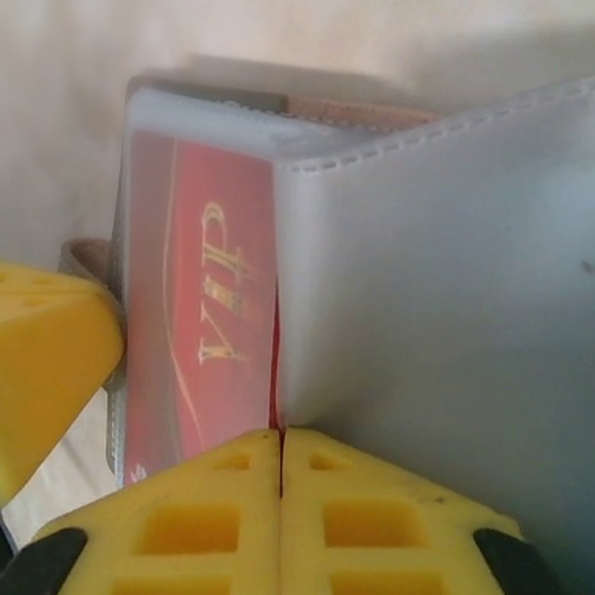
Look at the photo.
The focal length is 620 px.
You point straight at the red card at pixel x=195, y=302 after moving 17 mm to the left and 8 mm up.
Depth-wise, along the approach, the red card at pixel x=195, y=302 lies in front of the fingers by 33 mm.
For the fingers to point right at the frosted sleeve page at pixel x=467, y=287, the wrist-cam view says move up.
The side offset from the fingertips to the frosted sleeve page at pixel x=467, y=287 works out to 22 mm to the right.
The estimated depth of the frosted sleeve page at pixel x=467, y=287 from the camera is 75 mm.
